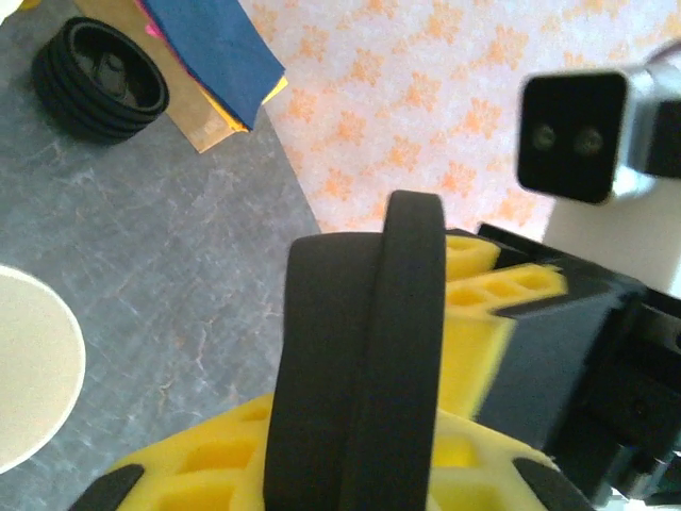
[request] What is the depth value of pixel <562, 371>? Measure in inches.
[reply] 4.4 inches.
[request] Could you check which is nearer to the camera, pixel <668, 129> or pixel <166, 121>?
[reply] Pixel <668, 129>.
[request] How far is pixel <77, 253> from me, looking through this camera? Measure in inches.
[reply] 12.9 inches.
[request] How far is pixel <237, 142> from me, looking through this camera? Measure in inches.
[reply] 22.1 inches.
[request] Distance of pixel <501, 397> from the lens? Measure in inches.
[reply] 4.1 inches.
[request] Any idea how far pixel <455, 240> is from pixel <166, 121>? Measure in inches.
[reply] 16.0 inches.
